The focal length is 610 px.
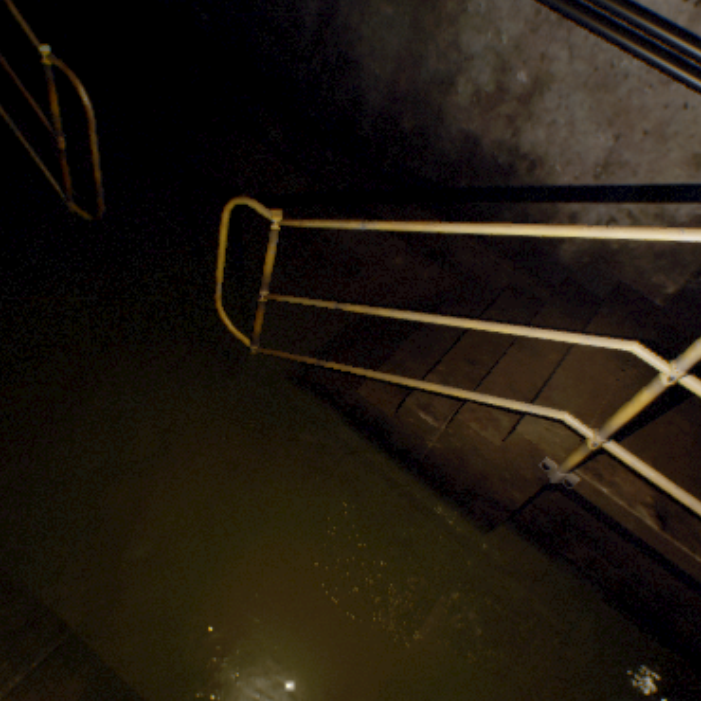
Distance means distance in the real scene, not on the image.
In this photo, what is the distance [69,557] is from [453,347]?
2.27 metres

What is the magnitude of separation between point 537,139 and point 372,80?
109cm

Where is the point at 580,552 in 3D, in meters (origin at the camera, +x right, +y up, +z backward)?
(1.24, -1.10, -3.22)

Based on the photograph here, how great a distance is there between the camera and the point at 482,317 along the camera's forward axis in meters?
3.62

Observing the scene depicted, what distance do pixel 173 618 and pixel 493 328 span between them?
2.00 m

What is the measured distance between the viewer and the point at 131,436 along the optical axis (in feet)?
10.9

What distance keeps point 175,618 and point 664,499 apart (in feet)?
7.63

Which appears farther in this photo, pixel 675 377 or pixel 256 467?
pixel 256 467

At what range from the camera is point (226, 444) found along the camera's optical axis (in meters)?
3.43

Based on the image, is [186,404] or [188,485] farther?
[186,404]

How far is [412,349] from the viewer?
3.56 meters

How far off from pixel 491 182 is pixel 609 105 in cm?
77

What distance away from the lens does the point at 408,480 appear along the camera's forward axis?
3.43 meters

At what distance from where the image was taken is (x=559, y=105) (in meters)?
3.28

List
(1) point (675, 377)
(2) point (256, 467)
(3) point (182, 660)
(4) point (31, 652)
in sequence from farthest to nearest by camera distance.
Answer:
(2) point (256, 467)
(3) point (182, 660)
(4) point (31, 652)
(1) point (675, 377)

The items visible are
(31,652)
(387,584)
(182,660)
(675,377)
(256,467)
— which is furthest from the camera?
(256,467)

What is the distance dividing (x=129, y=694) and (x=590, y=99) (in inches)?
139

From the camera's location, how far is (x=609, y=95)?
3124mm

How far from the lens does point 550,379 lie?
2.97m

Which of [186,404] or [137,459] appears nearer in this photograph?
[137,459]

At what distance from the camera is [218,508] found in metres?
3.18

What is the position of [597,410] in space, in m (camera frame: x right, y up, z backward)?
(1.18, -0.30, -2.92)

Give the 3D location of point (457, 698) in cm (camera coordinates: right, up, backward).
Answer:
(53, -173, -287)
